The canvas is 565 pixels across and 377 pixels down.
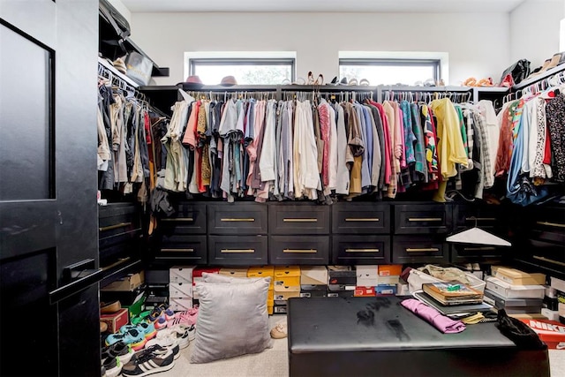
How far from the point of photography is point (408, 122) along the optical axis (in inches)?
79.7

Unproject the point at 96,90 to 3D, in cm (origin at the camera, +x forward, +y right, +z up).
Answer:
(78, -55, 29)

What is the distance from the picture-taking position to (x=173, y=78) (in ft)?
8.75

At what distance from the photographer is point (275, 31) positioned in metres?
2.64

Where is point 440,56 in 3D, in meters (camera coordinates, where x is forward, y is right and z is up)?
(2.71, 1.62, 1.35)

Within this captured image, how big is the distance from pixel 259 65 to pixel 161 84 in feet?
3.35

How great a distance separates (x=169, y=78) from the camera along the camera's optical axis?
2666 mm

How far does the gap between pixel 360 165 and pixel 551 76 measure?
1.58 m

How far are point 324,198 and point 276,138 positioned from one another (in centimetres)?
59

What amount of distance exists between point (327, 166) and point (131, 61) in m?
1.84

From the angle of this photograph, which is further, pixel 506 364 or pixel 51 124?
pixel 506 364

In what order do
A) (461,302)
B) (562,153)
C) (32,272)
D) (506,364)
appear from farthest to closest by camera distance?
(562,153) → (461,302) → (506,364) → (32,272)

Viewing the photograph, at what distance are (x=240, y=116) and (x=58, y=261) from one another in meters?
1.55

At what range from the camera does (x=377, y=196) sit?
214cm

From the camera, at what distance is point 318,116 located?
2027 mm

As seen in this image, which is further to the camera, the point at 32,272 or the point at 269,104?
the point at 269,104

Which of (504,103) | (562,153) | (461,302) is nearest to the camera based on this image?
(461,302)

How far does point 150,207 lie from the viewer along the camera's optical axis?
207 centimetres

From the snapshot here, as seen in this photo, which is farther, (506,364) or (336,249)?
(336,249)

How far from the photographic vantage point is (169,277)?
2.22m

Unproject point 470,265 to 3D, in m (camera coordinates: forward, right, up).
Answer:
(2.24, 1.59, -0.65)

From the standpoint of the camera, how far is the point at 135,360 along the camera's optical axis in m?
1.55

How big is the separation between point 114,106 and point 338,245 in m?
1.89
